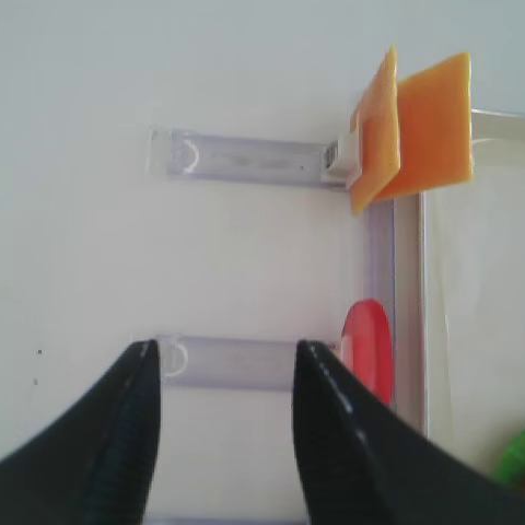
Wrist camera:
Distance, please: fingertips to the tomato slice at pixel x=369, y=348. Give it in centimetres. Reply in plain English. The fingertips are 21.5 cm from the tomato slice at pixel x=369, y=348.
